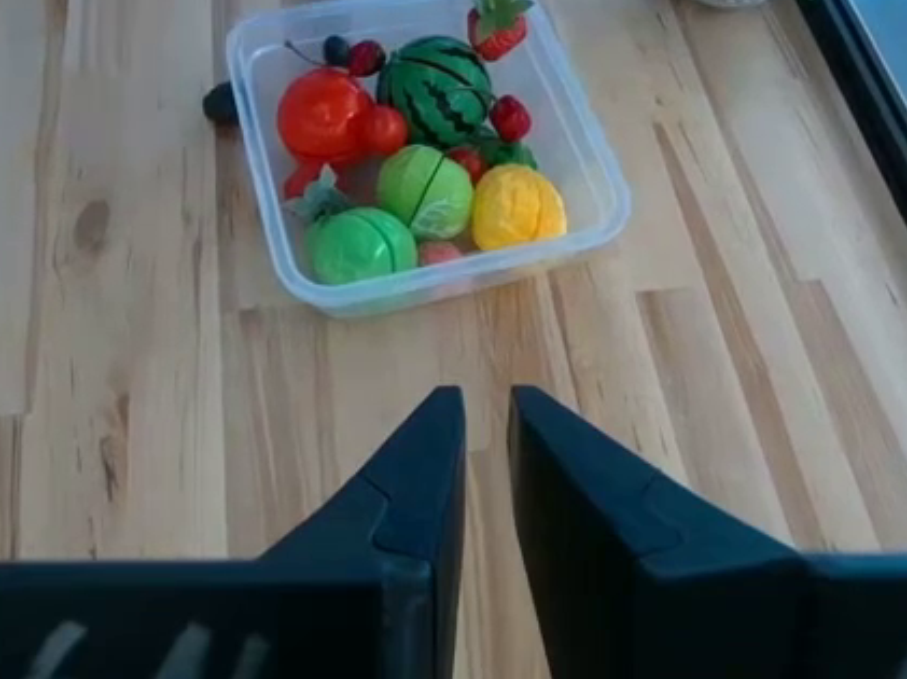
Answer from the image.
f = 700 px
1. Where is the produce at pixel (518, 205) vertically in the frame compared to the strawberry at pixel (498, 11), up or down?
Down
2. Which way does the produce have to go in the picture to reach the striped dark green melon? Up or down?
Up
3. if the fingers only open to 20 millimetres, is the striped dark green melon too wide for them? Write 1 for yes and 0 for no.
1
